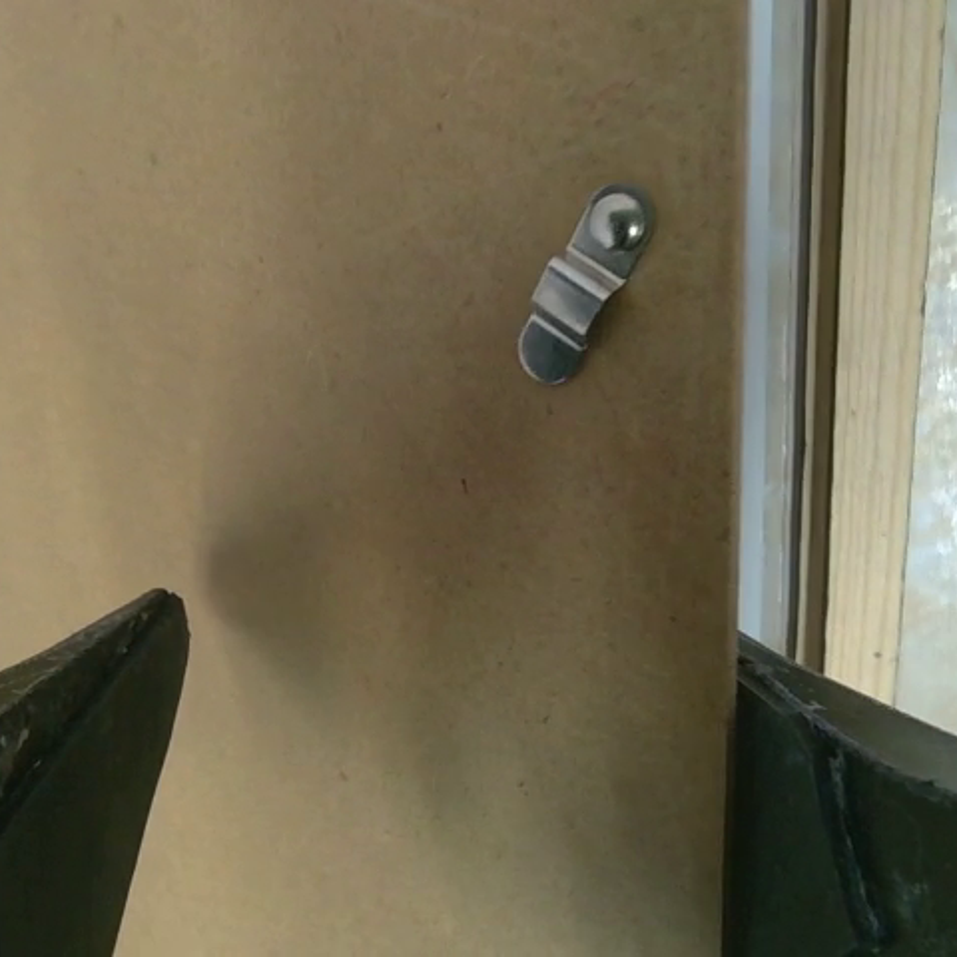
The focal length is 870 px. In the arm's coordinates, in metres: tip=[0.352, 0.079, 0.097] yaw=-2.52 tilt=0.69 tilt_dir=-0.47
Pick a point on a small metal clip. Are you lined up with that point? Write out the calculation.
Small metal clip: pixel (589, 274)
Spot straight below the gripper: (410, 603)
Gap right in the image ≈ 0.032 m
Gap up in the image ≈ 0.057 m
Image right, in the arm's axes = (cos(yaw), sin(yaw)) = (cos(-2.52), sin(-2.52)) = (-0.813, -0.582)
Image up, in the arm's axes = (-sin(yaw), cos(yaw)) = (0.582, -0.813)
Move = gap right × image right + gap up × image up = 0.032 × (-0.813, -0.582) + 0.057 × (0.582, -0.813) = (0.007, -0.065) m
Goal = tip + move = (0.352, 0.079) + (0.007, -0.065) = (0.359, 0.014) m
Length of the move = √(0.007² + (-0.065)²) = 0.065 m
Lined up (within 0.02 m)? 0.065 ≥ 0.02, so no
